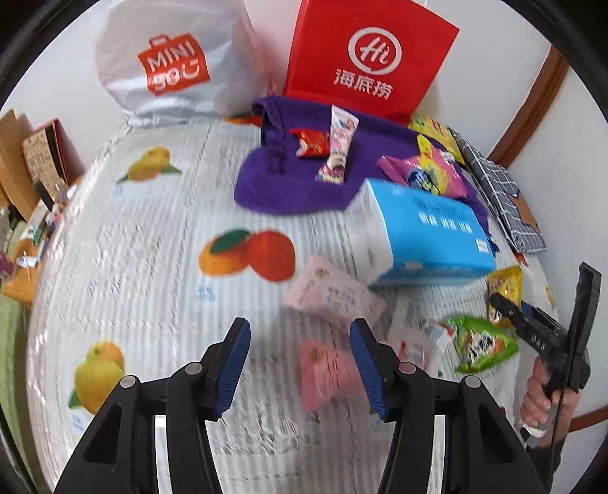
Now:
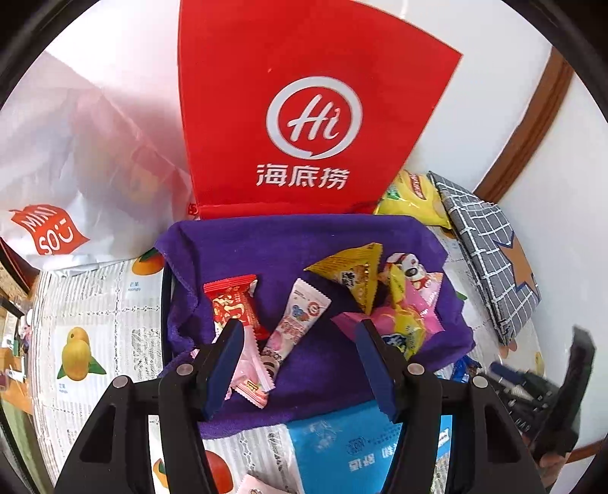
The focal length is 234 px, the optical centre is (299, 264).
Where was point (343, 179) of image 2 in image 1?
[388, 92]
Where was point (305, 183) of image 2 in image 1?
[364, 89]
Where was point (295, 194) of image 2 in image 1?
[357, 95]
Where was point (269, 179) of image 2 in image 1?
[342, 81]
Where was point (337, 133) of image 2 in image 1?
[387, 61]
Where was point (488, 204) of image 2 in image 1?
[498, 165]
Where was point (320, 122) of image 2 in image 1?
[378, 52]
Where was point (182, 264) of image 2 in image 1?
[274, 115]
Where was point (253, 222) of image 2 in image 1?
[326, 107]
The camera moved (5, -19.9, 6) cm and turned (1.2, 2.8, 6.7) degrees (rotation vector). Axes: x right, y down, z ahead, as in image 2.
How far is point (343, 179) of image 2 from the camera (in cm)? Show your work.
In image 1: (388, 92)
Lens distortion: too large to triangulate
Depth by eye ≈ 24.0 cm
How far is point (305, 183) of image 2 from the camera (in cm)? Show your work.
In image 1: (364, 89)
Lens distortion: too large to triangulate
Depth by eye ≈ 23.8 cm
